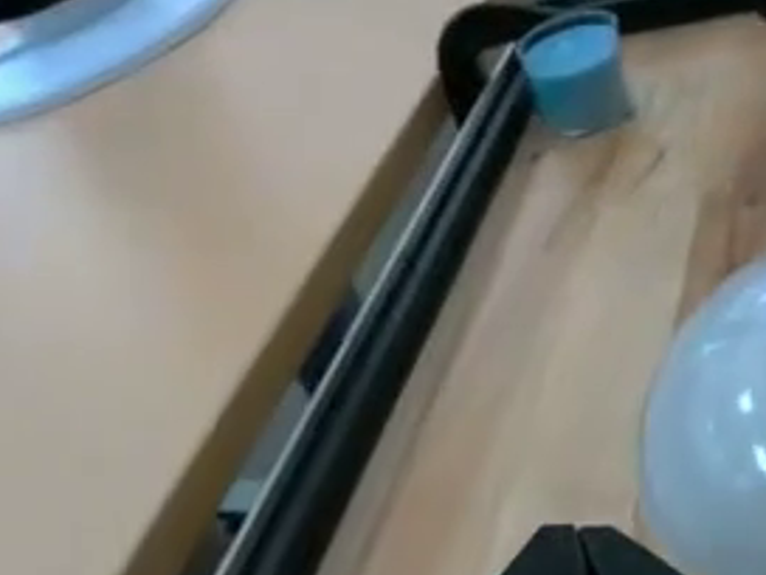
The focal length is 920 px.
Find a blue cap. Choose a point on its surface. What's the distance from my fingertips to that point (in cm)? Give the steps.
Where the fingertips would meet: pixel (579, 565), depth: about 11.0 cm
Blue cap: pixel (570, 74), depth: about 44.1 cm
Forward = object depth - fingertip depth = 44.1 - 11.0 = 33.1 cm
Right of the fingertips: about 2.6 cm
Down from the fingertips: about -17.9 cm
Total distance = sqrt(forward^2 + right^2 + down^2) = sqrt(33.1^2 + 2.6^2 + (-17.9)^2) = 37.7 cm
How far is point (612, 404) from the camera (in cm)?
31.9
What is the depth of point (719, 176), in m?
0.398
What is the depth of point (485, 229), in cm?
42.6
